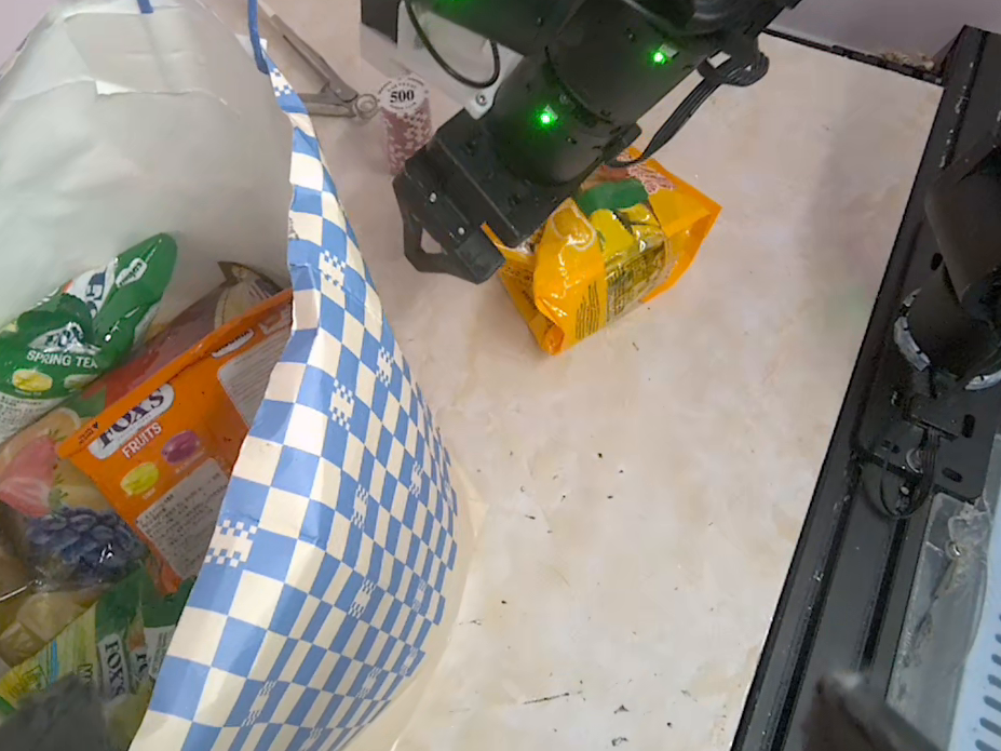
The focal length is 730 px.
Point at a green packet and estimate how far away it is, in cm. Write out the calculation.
Location: (75, 335)
Endpoints: (24, 313), (81, 390)
Size in the image = sqrt((81 - 24)^2 + (390 - 313)^2) = 96 px
Real size ≈ 4.6 cm
Depth = focal length * real size / size in the image = 730 * 4.6 / 96 = 35.0 cm
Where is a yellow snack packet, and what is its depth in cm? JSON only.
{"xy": [614, 245], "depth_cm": 46.3}
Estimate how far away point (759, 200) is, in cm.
56.9
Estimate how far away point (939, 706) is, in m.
0.382
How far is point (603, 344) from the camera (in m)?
0.513
